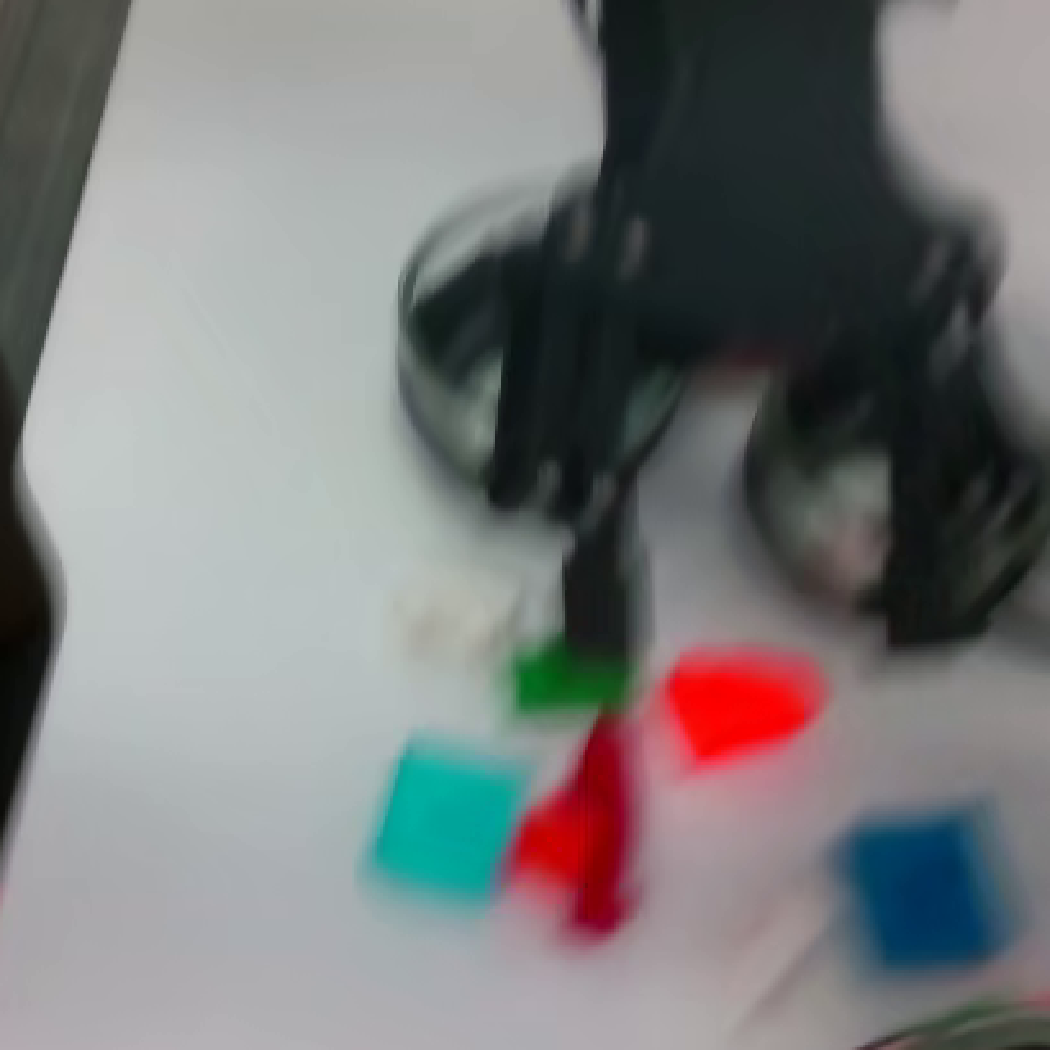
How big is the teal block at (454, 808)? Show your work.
Real size ≈ 3.4 cm
Opposite edges: (431, 890), (471, 749)
Size in the image = √((471 − 431)² + (890 − 749)²) = 147 px
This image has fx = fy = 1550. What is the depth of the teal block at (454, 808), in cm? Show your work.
Depth = focal length × real size / size in the image = 1550 × 3.4 / 147 = 35.9 cm
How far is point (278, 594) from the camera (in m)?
0.393
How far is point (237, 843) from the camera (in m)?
0.364
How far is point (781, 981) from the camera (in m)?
0.343
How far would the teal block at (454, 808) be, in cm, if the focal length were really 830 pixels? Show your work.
Depth = focal length × real size / size in the image = 830 × 3.4 / 147 = 19.2 cm
